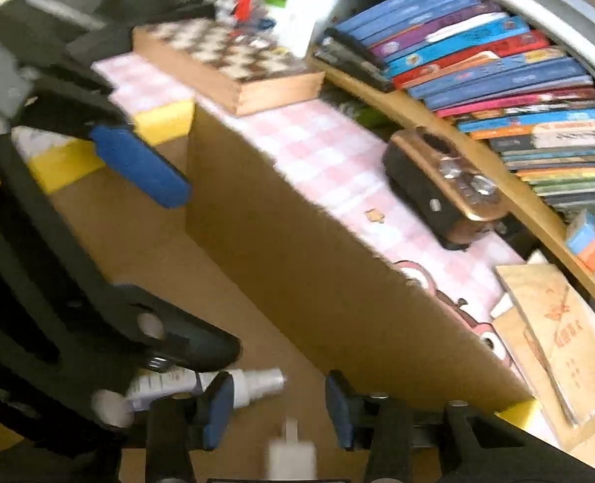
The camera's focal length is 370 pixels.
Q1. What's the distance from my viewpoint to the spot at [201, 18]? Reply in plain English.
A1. 544 mm.

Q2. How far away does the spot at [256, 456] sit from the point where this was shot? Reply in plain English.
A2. Roughly 184 mm from the viewpoint.

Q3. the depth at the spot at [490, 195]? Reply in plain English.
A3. 337 mm.

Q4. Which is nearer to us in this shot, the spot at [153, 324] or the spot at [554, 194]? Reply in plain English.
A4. That would be the spot at [153, 324].

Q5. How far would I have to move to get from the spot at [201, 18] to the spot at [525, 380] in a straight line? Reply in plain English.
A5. Roughly 686 mm in a straight line.

